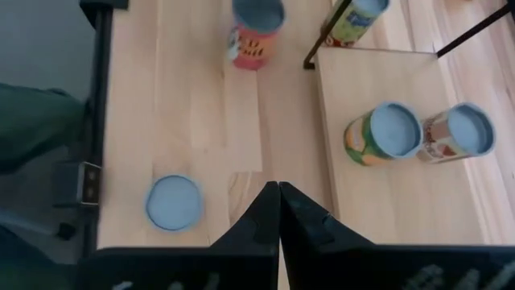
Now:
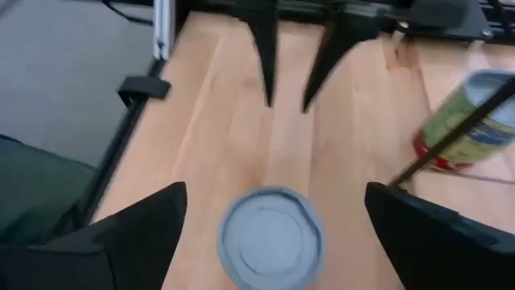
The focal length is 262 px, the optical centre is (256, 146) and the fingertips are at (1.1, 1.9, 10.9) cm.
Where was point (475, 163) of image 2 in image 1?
[355, 40]
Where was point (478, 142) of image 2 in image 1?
[354, 25]
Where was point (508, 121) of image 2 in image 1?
[368, 8]
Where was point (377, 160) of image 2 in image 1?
[297, 45]
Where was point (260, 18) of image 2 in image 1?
out of view
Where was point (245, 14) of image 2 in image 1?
out of view
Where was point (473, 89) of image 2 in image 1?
out of view
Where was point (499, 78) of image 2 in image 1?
out of view
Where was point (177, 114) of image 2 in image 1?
[144, 21]
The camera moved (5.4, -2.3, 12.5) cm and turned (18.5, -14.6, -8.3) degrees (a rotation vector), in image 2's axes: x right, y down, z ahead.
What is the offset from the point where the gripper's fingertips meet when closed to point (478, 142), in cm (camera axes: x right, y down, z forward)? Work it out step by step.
Same point in image 1: (354, 25)
Lens distortion: small
With the camera's turn undone = (354, 25) rotated by (-18.5, 14.6, 8.3) degrees = (439, 128)
Disparity in x = 439 - 478 = -39 px
Pixels from centre = 439 - 256 = 183 px
Depth = (focal length · move right - pixels from centre · move ahead) / disparity = (262 · 5.4 - 183 · 12.5) / (-39) = (1414.8 - 2287.5) / (-39) = -872.7 / (-39) = 22.4 cm
Right of the camera ≈ 19.3 cm
Down from the camera ≈ -0.4 cm
Offset = (right, down, depth) - fingertips = (19.3, -0.4, 22.4) - (1.1, 1.9, 10.9) = (18.2, -2.3, 11.5) cm
If I closed now, would that point be between the fingertips? no
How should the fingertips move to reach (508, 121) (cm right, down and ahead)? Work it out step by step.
Same point in image 1: (368, 8)
Lens distortion: small
With the camera's turn undone = (368, 8) rotated by (-18.5, 14.6, 8.3) degrees = (456, 113)
Disparity in x = 456 - 508 = -52 px
Pixels from centre = 456 - 256 = 200 px
Depth = (focal length · move right - pixels from centre · move ahead) / disparity = (262 · 5.4 - 200 · 12.5) / (-52) = (1414.8 - 2500) / (-52) = -1085.2 / (-52) = 20.9 cm
Right of the camera ≈ 20.4 cm
Down from the camera ≈ -2.1 cm
Offset = (right, down, depth) - fingertips = (20.4, -2.1, 20.9) - (1.1, 1.9, 10.9) = (19.3, -4.0, 10.0) cm
If I closed now, would that point be between the fingertips? no
